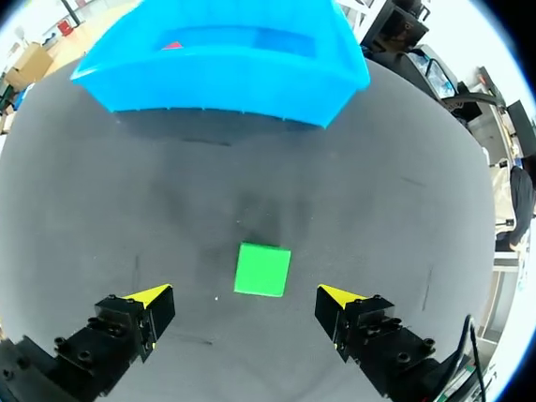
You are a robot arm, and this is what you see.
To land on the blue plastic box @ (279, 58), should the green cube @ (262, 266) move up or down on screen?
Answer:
up
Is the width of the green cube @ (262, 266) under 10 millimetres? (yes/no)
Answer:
no
